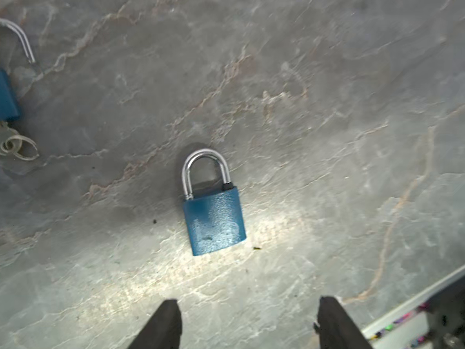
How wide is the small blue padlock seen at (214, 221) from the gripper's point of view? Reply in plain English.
To grasp the small blue padlock seen at (214, 221), the gripper must open about 3.6 cm.
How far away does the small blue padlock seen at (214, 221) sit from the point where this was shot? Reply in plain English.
Along the camera's viewing axis, the small blue padlock seen at (214, 221) is 17.0 cm out.
